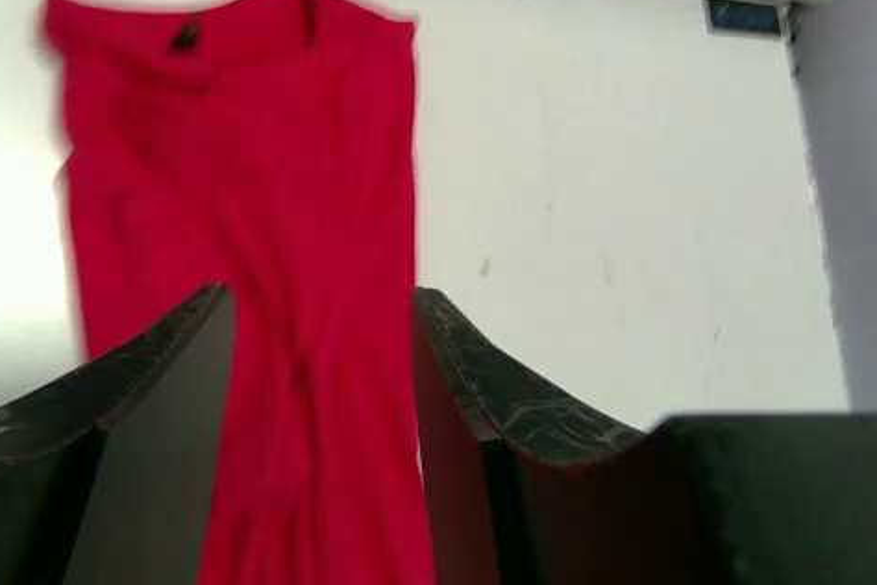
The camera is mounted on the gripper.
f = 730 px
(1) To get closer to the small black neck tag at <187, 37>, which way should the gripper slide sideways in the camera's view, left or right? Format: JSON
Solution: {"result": "left"}
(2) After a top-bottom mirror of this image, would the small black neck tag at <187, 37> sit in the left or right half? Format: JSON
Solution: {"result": "left"}
